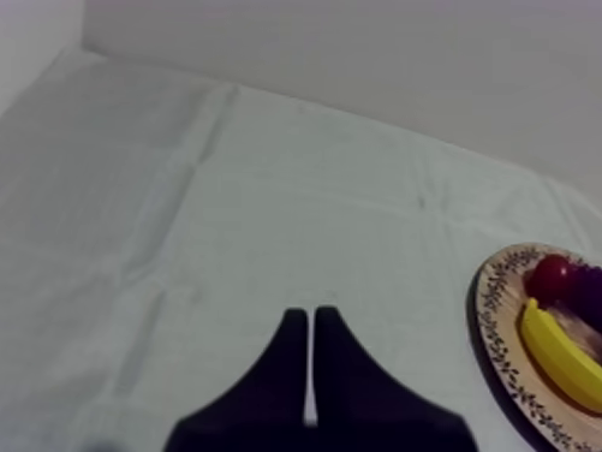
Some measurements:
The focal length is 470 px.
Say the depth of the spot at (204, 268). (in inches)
14.8 inches

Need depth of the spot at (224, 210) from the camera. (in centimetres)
43.5 centimetres

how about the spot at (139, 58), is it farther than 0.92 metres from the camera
no

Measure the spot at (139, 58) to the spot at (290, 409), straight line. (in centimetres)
66.6 centimetres

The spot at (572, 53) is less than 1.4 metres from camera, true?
yes

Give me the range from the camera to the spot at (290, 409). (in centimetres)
7.4 centimetres

